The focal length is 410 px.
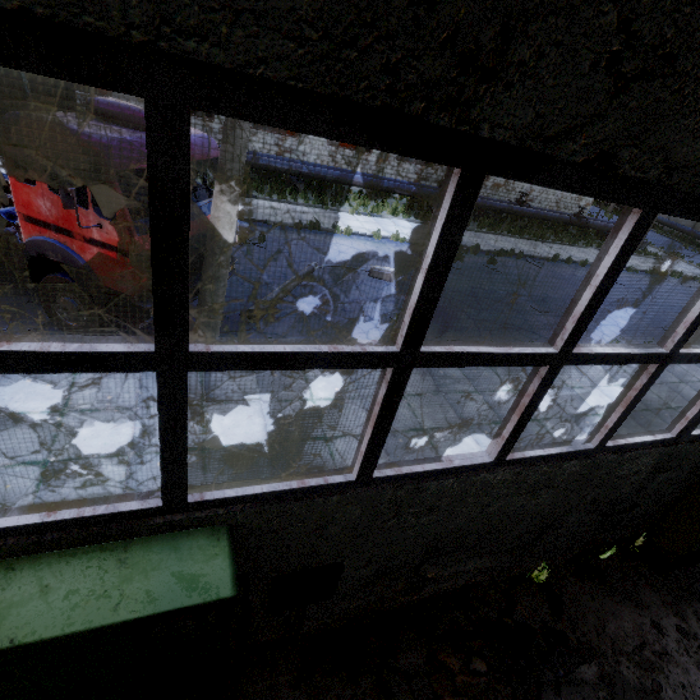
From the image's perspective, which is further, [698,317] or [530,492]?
[530,492]

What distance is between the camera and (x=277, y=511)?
2962mm

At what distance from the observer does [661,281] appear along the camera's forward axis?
2279 cm

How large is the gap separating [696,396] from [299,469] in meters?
5.31

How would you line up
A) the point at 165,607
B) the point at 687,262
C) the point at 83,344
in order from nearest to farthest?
the point at 83,344 < the point at 165,607 < the point at 687,262

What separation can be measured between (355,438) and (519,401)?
175 inches

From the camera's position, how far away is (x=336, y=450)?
7062 millimetres

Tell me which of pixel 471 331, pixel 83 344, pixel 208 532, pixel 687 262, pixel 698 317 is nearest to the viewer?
pixel 83 344

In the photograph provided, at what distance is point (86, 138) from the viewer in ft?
19.3

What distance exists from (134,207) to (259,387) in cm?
428

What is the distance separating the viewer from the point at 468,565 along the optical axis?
15.5ft

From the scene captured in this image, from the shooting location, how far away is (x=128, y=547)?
259 cm

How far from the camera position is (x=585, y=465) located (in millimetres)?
4133

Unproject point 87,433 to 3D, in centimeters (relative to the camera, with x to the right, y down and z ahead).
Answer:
(-391, 125, 631)

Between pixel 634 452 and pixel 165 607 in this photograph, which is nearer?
pixel 165 607

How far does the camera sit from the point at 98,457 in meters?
6.02

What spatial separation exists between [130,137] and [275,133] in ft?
61.0

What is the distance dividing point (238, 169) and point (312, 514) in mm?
5653

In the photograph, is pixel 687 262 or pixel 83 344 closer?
pixel 83 344

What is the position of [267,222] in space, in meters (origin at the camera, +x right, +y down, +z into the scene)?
(-3.08, -4.83, 15.67)

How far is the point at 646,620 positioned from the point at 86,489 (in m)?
7.85

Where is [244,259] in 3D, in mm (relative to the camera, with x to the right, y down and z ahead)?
(-3175, -2745, 12614)

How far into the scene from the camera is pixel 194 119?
2129cm
